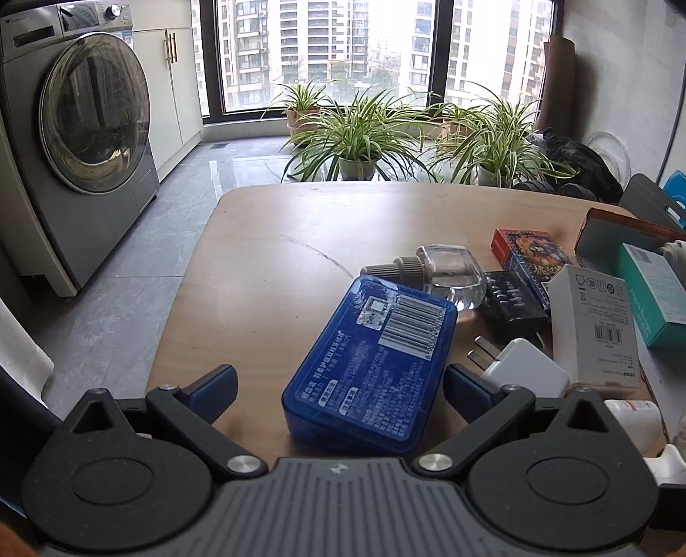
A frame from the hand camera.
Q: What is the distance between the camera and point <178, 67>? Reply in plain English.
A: The z-distance from the camera to point <178, 67> is 1107 millimeters.
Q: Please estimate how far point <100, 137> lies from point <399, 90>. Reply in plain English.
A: Point <100, 137> and point <399, 90> sit about 1443 millimeters from each other.
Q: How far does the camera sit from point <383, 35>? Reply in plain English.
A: The depth of point <383, 35> is 1308 millimeters.
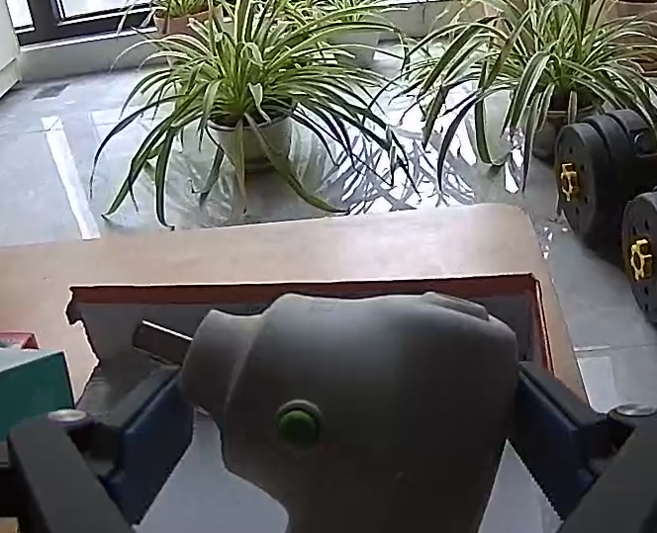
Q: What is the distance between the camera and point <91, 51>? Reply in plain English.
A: The z-distance from the camera to point <91, 51> is 1857 millimeters.
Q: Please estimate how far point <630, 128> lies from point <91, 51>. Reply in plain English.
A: Point <630, 128> and point <91, 51> sit about 1458 millimeters from each other.
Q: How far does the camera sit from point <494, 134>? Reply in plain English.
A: The depth of point <494, 134> is 1175 millimeters.
